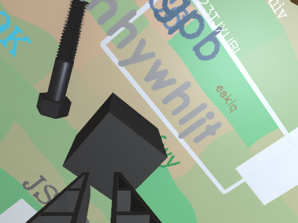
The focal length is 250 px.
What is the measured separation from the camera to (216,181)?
20.3cm

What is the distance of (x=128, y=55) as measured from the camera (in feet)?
0.540

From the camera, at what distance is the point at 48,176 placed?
0.188 m

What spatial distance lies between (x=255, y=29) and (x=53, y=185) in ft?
0.603

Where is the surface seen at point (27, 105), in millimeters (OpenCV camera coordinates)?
(-85, -4, 169)

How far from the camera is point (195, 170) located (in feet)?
0.649

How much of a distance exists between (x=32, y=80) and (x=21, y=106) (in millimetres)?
21

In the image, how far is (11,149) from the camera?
7.02 inches

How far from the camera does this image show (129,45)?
163 mm

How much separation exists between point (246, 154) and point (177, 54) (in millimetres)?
94

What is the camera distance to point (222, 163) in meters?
0.198

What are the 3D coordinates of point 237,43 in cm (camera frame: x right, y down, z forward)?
(5.8, -4.5, 16.9)

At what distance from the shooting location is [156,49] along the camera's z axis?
0.165m
